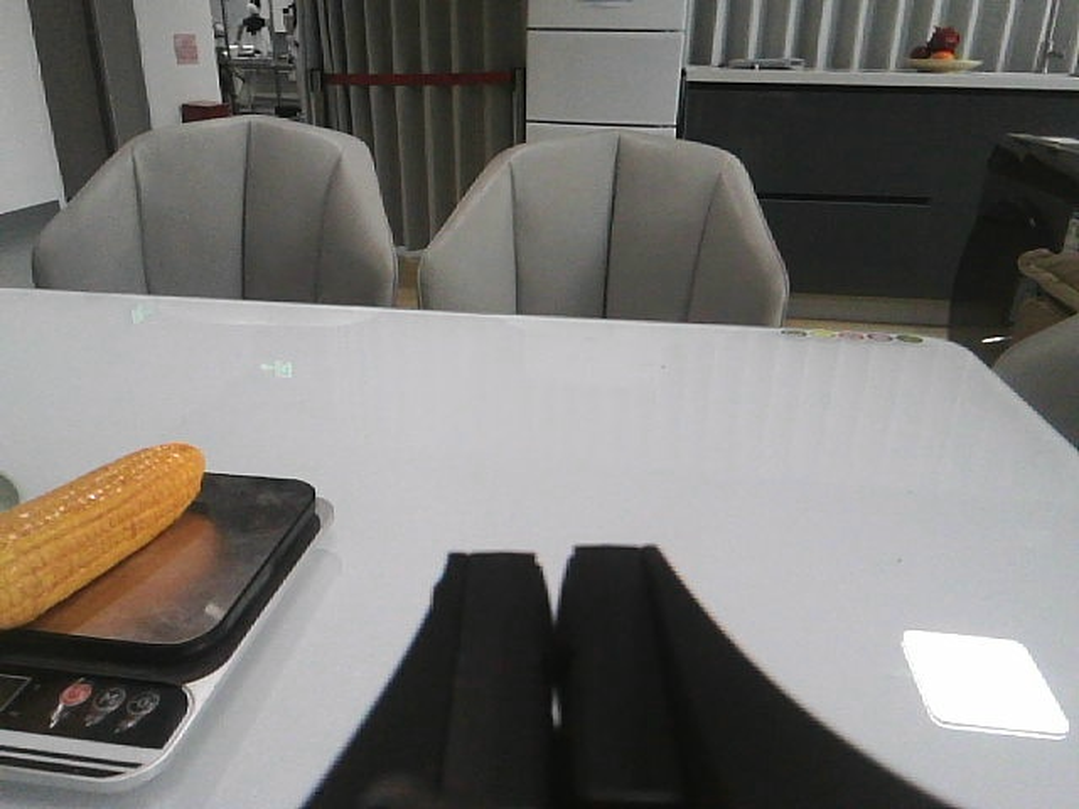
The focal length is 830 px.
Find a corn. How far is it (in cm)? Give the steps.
Position in the image: (80, 530)
Endpoints: (64, 483), (116, 563)
Size in pixels = √((116 − 64)² + (563 − 483)²) = 95 px
True size ≈ 4.4 cm
Distance = focal length × true size ÷ size in pixels = 830 × 4.4 ÷ 95 = 38.4 cm
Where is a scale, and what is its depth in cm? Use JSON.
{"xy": [107, 681], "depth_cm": 34.2}
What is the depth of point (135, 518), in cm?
39.3
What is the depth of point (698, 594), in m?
0.44
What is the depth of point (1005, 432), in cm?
63.9
